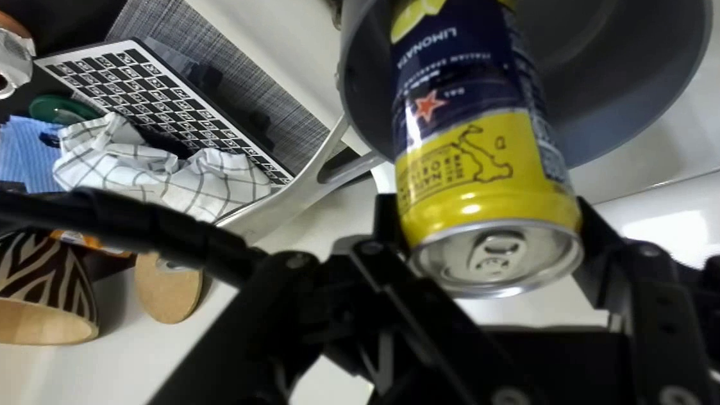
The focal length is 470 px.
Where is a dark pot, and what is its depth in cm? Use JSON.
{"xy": [615, 72], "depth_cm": 26.4}
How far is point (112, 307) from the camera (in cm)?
111.6
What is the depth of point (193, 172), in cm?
67.5
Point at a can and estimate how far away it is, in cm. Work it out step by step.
Location: (461, 90)
Edges: (393, 161), (543, 116)
Size in pixels = sqrt((543 - 393)^2 + (161 - 116)^2) = 157 px
Physical size ≈ 5.1 cm
Distance from the camera = focal length * physical size / size in pixels = 470 * 5.1 / 157 = 15.3 cm
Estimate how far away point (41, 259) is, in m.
1.02
